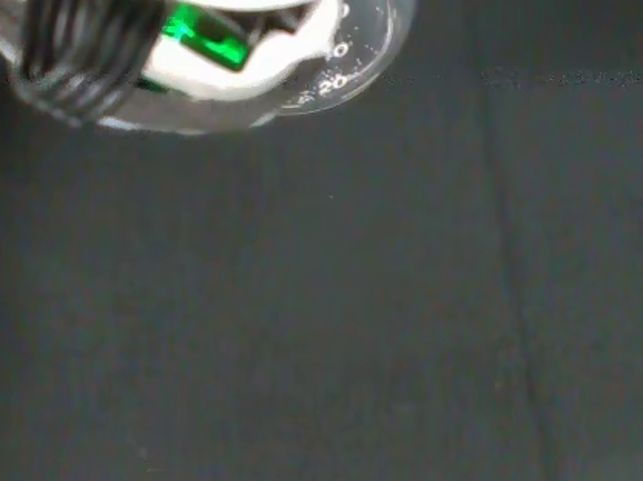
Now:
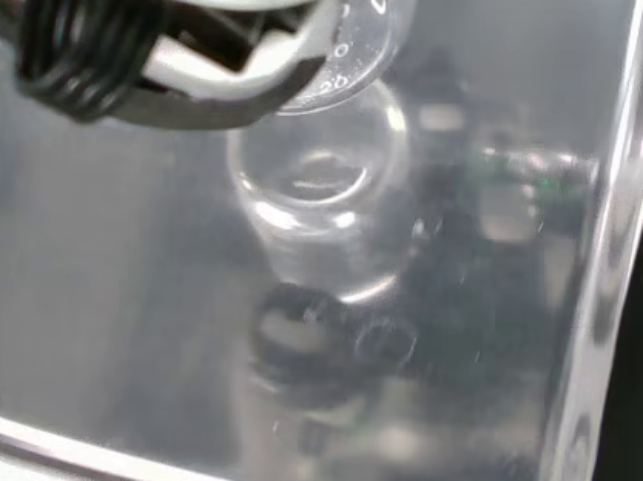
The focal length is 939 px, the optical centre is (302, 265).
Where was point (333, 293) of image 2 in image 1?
out of view
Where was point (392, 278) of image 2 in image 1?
out of view
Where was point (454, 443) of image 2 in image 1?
out of view
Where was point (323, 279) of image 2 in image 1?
out of view
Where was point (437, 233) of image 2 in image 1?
out of view
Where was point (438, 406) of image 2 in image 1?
out of view
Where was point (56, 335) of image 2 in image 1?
out of view
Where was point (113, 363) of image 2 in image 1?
out of view
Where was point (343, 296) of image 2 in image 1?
out of view
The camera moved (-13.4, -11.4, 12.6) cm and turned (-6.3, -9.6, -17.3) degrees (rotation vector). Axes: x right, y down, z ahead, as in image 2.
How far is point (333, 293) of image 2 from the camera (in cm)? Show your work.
Same point in image 1: out of view, so can't triangulate
Estimated depth ≈ 21.0 cm
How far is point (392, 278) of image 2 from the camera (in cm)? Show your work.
Same point in image 1: out of view, so can't triangulate
Estimated depth ≈ 21.0 cm
